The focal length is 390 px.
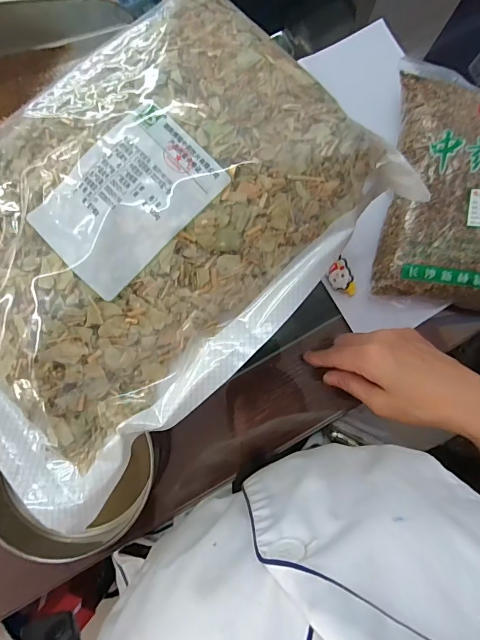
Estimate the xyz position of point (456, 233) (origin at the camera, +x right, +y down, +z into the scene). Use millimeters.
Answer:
(194, -79, 342)

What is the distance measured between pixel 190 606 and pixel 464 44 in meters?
1.672

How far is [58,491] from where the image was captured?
0.232 metres

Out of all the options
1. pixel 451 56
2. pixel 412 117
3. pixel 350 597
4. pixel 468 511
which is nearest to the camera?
pixel 350 597

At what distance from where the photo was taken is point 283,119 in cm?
22.3

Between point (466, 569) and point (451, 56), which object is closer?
point (466, 569)

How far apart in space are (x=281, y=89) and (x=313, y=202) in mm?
69

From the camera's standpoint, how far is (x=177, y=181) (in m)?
0.216

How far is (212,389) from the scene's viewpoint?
0.773 ft

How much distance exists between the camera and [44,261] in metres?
0.221

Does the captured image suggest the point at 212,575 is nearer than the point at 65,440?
Yes

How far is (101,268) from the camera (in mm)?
220

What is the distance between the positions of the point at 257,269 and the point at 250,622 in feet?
0.584

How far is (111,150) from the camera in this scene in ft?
0.713

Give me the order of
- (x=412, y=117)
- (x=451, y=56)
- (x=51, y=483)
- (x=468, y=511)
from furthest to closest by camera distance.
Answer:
1. (x=451, y=56)
2. (x=412, y=117)
3. (x=51, y=483)
4. (x=468, y=511)

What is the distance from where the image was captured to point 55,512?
0.227 m

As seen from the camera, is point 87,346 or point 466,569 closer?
point 466,569

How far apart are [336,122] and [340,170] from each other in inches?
1.09

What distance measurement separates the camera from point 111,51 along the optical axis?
240mm

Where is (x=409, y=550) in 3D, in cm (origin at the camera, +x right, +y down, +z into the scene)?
(8.0, 10.8, 18.6)

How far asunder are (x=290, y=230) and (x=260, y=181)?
34 millimetres

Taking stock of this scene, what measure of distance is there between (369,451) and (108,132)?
277 millimetres

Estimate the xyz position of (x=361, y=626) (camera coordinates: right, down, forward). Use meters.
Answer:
(0.047, 0.117, 0.153)
